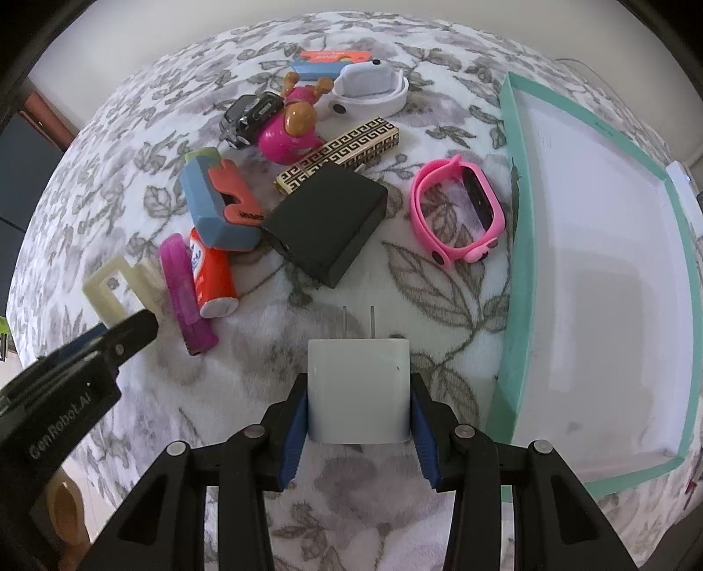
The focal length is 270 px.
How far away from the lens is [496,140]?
0.150 metres

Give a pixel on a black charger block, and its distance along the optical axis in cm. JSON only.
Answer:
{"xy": [330, 220], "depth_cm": 11.4}

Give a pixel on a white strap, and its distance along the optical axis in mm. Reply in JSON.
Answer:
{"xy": [369, 88], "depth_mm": 159}

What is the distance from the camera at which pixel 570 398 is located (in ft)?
0.366

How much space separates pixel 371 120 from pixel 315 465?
0.202 meters

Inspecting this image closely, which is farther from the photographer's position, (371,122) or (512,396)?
(371,122)

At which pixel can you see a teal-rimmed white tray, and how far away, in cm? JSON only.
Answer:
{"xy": [519, 246], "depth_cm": 12.0}

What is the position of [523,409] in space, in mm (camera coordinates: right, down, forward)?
(87, 52, 114)

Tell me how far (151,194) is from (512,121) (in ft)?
0.932

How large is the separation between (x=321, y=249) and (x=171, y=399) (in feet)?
0.419

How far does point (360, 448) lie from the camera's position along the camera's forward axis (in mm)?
119

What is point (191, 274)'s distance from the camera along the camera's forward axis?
136mm

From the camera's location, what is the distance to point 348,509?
4.39 inches

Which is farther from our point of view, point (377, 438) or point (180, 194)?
point (180, 194)

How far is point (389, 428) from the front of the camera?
3.82 inches

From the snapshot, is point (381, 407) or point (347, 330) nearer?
point (381, 407)

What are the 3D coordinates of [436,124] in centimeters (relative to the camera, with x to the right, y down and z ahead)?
(5.8, -13.2, 15.5)

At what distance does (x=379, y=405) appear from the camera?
9.9 cm

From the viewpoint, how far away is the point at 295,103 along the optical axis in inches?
4.65

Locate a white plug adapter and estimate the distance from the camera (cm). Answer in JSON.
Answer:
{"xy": [358, 391], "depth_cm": 10.0}

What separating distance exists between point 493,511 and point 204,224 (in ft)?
0.500
